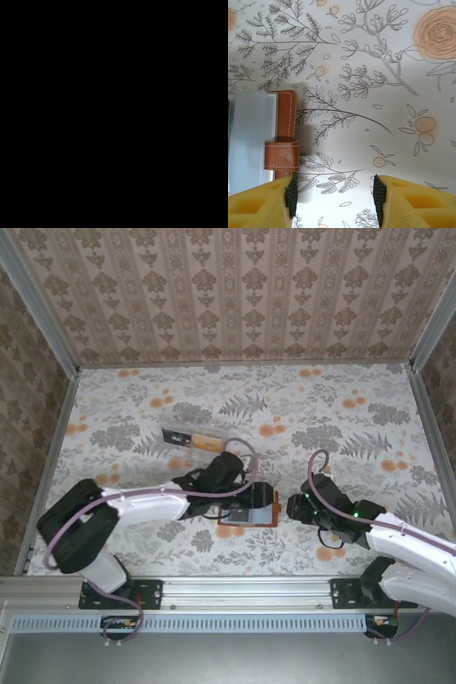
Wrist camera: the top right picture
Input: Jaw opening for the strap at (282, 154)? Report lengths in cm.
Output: About 2.8 centimetres across.
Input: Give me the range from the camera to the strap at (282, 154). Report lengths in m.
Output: It's about 0.139 metres away.
